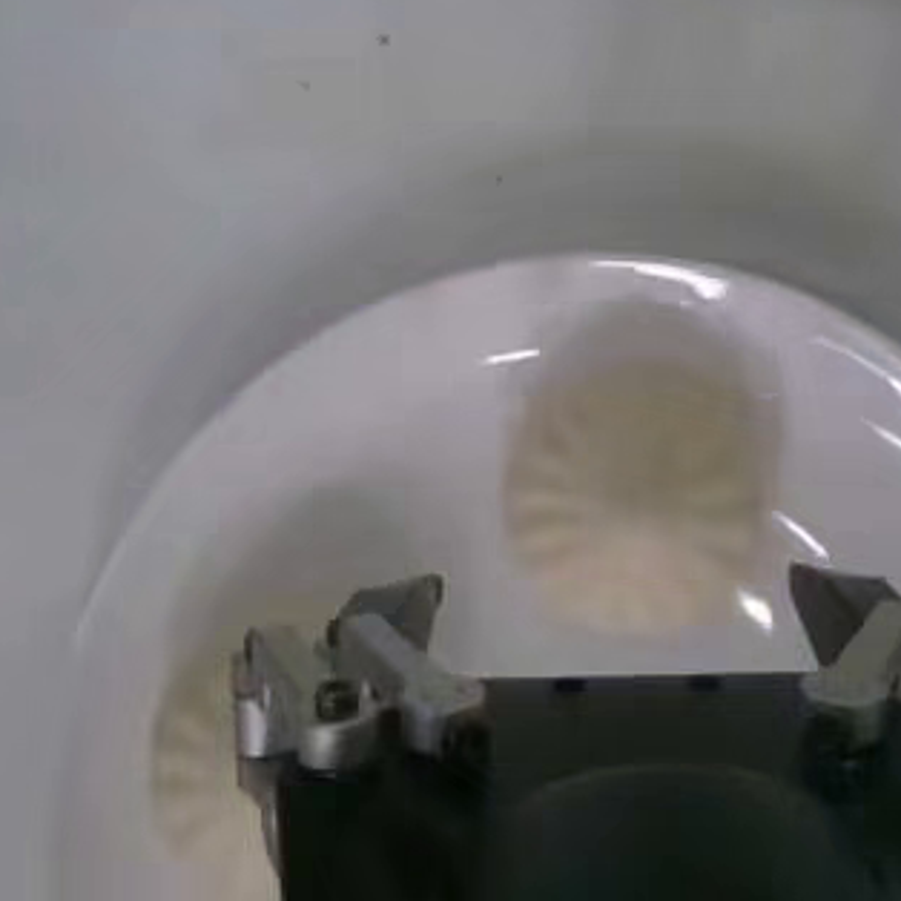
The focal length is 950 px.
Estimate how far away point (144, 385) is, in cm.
30.0
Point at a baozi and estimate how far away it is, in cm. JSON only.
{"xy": [638, 492], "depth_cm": 28.6}
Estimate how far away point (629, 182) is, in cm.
31.3
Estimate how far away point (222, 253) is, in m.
0.304
